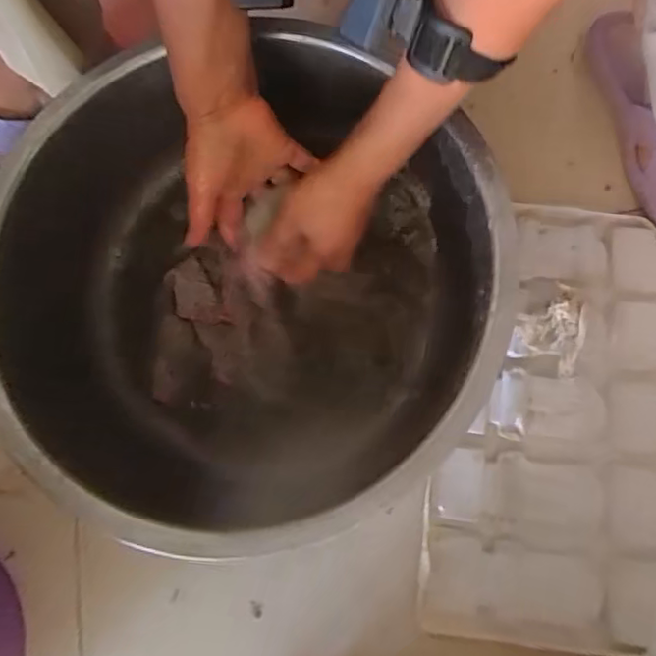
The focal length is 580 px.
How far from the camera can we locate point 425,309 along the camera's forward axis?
20.35 inches

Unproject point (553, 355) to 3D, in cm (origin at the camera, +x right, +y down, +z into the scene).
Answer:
(19.4, 2.1, 49.4)

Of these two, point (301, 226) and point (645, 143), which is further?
point (645, 143)

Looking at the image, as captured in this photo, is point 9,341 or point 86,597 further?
point 86,597

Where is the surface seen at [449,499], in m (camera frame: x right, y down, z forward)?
(0.101, 0.136, 0.496)

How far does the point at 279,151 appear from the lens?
0.475 metres

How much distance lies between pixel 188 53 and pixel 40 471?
0.973 feet

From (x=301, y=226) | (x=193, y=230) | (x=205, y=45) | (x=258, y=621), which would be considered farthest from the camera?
(x=258, y=621)

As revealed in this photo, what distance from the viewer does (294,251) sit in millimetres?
467

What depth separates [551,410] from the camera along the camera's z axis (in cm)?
49.4

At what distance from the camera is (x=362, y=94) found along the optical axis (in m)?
0.495

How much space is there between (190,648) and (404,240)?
382 mm

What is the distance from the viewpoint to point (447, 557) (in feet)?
1.613

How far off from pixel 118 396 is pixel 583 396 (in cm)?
39.0

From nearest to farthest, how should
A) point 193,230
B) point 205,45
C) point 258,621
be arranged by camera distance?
point 205,45, point 193,230, point 258,621

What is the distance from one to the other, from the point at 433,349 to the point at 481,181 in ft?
0.523

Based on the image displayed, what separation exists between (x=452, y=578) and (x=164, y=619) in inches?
9.37

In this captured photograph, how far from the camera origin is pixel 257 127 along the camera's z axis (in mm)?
436

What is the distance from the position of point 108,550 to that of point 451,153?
43.0 centimetres

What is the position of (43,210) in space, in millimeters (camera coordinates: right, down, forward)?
(-217, -94, 459)

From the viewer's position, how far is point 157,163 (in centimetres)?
53.7

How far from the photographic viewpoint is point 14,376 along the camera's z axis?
43.8cm
